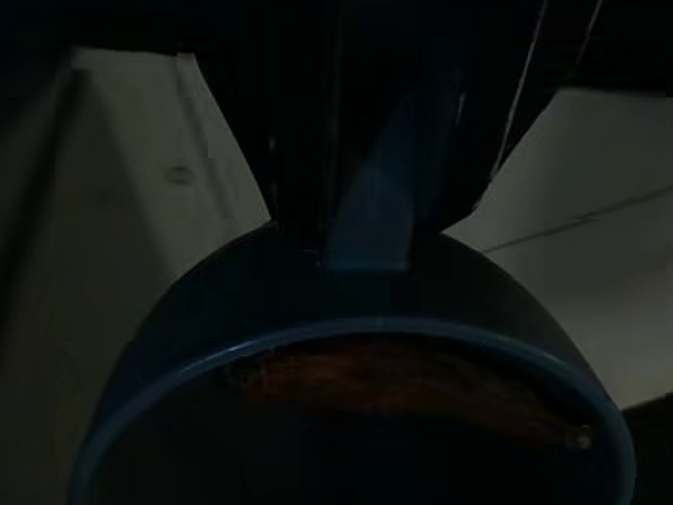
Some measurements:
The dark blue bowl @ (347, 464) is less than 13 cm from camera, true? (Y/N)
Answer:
N.
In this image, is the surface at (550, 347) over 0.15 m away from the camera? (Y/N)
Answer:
N.
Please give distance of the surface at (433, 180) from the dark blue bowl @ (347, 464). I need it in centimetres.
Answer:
Best guess: 9.7 cm.
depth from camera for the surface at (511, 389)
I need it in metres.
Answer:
The depth is 0.110 m.
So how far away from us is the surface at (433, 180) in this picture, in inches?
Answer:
It's 3.3 in away.
